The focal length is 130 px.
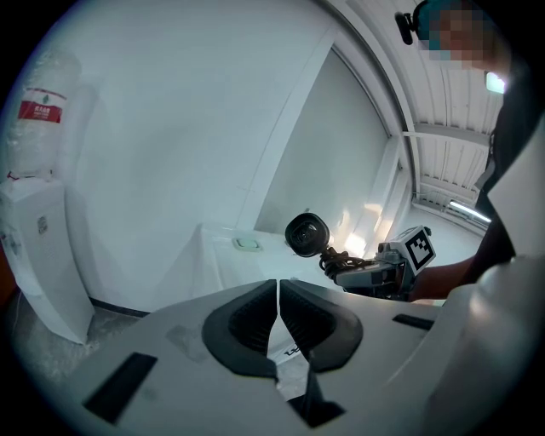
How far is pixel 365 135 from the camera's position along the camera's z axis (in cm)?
107.5

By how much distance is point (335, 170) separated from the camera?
1018 mm

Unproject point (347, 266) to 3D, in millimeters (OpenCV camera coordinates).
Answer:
(128, 86, 196)

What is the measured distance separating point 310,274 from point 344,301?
2.709 feet

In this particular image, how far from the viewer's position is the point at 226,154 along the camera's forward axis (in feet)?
1.58

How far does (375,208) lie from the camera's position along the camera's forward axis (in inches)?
59.49

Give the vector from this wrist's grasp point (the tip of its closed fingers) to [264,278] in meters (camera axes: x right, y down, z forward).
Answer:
(-0.042, 0.170, 0.336)

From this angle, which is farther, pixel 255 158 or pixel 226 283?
pixel 255 158

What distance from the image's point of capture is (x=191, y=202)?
1.581ft

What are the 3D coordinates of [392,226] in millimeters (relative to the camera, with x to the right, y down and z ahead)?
(2426, 178, 2062)

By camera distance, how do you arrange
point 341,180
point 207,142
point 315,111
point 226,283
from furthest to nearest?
point 341,180 → point 315,111 → point 207,142 → point 226,283

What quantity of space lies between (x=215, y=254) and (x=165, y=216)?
0.916ft

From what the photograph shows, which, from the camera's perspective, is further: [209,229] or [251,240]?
[251,240]

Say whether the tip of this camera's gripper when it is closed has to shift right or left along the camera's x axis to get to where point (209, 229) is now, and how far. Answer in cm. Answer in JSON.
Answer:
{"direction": "left", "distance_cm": 28.7}

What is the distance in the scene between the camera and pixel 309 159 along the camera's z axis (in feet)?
2.77

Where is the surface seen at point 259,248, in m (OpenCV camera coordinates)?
(-0.068, 0.146, 0.594)

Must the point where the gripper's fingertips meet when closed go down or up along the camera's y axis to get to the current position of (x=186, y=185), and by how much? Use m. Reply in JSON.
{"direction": "up", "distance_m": 0.182}

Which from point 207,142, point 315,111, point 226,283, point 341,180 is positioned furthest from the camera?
point 341,180

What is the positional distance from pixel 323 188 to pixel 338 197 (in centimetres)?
27.2

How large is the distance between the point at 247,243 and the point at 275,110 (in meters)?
0.63

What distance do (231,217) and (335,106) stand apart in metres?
1.14

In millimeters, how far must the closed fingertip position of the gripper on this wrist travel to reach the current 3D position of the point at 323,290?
41

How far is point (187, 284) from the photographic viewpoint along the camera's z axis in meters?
0.60

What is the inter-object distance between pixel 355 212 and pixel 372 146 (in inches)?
33.66

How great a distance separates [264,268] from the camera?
0.50 m

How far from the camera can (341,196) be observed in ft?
3.92
